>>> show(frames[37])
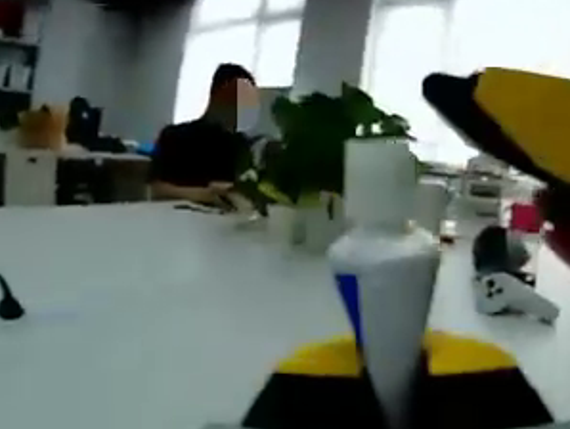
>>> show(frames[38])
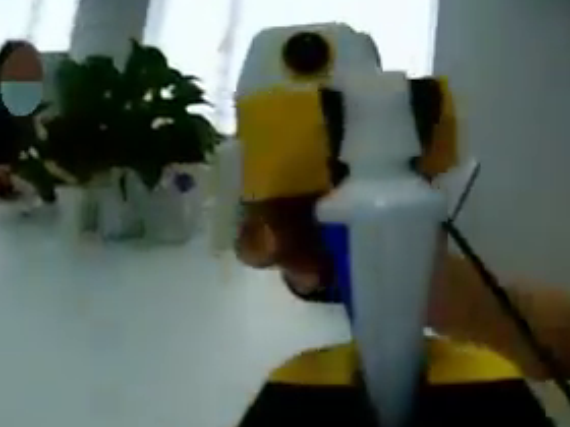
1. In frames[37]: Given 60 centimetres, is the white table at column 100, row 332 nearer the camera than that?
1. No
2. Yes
2. Yes
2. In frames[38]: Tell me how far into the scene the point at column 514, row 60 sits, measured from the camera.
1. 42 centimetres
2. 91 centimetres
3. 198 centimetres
3. 198 centimetres
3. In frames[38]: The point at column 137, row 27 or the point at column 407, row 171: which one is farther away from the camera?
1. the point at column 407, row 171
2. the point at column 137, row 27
2. the point at column 137, row 27
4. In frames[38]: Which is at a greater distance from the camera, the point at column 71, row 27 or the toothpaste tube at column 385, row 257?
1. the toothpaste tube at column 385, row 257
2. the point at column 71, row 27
2. the point at column 71, row 27
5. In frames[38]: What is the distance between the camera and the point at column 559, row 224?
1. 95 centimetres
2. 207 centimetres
2. 207 centimetres
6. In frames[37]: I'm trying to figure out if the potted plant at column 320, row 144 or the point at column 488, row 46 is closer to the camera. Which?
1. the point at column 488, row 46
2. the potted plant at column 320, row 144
2. the potted plant at column 320, row 144
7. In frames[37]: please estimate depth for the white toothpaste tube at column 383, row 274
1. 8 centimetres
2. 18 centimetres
1. 8 centimetres
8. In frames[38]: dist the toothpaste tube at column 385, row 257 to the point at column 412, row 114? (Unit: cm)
3 centimetres.
